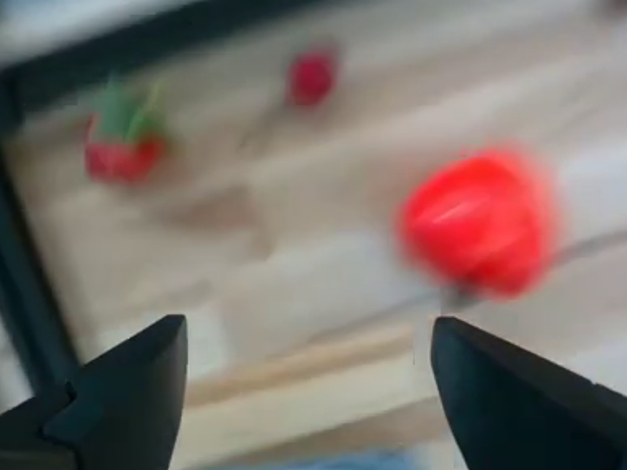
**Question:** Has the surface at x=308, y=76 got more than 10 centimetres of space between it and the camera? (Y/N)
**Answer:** Y.

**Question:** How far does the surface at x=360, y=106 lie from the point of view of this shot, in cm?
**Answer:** 24.1 centimetres or so.

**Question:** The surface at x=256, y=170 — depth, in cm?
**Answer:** 24.1 centimetres from the camera.

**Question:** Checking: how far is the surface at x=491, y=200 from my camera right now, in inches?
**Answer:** Maybe 7.9 inches.

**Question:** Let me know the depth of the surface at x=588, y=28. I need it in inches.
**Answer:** 9.7 inches.

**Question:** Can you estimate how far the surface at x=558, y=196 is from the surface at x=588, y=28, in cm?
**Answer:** Approximately 7.5 centimetres.

